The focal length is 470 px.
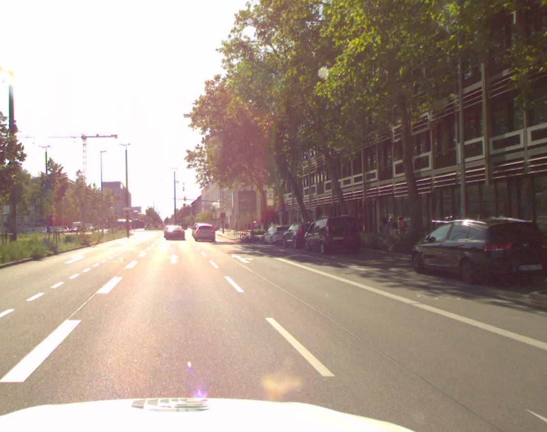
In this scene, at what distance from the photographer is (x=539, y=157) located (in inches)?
934

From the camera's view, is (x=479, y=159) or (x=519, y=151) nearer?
(x=519, y=151)

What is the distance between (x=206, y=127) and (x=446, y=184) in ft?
69.4

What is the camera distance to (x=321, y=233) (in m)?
23.6

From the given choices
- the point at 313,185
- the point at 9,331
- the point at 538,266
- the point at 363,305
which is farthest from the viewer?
the point at 313,185

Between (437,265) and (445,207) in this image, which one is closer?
(437,265)

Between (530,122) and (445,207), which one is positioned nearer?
(530,122)

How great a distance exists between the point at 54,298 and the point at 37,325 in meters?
2.45

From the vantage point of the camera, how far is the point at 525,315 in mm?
8586

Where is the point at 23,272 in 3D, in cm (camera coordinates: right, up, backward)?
(-770, -172, -1301)

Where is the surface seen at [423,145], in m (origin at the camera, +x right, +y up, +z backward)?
(9.69, 4.81, -35.64)

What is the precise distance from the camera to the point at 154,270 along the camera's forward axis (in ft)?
47.2

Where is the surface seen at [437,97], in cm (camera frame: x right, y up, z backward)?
(439, 332, -1483)

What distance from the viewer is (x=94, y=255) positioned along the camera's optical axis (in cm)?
2046

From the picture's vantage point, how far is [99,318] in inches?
269

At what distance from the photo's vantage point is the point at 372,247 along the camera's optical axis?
25471 mm

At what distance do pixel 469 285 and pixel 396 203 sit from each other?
89.5 ft

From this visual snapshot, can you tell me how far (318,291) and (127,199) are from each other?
6592 cm

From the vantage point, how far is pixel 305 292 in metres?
10.4

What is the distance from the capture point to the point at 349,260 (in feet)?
62.6

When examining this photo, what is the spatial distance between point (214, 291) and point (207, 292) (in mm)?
178

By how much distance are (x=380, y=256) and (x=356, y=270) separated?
5391 mm

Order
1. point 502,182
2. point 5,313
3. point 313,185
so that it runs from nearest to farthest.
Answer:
point 5,313 < point 502,182 < point 313,185
